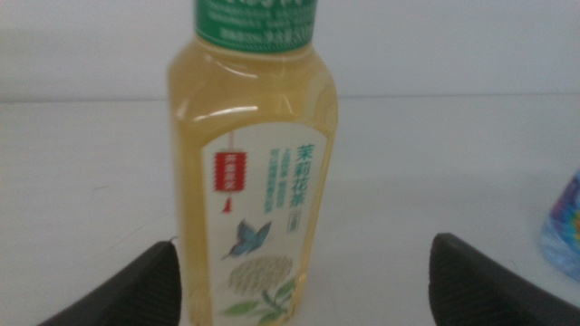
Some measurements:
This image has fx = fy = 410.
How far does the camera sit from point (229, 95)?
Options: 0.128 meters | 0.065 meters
0.128 meters
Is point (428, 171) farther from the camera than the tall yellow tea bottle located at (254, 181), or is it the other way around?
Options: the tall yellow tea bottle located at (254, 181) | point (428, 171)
point (428, 171)
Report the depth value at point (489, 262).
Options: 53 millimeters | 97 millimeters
97 millimeters
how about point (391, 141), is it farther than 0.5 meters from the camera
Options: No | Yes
No
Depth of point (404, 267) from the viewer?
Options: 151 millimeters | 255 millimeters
255 millimeters
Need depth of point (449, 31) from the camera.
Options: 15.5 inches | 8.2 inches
15.5 inches
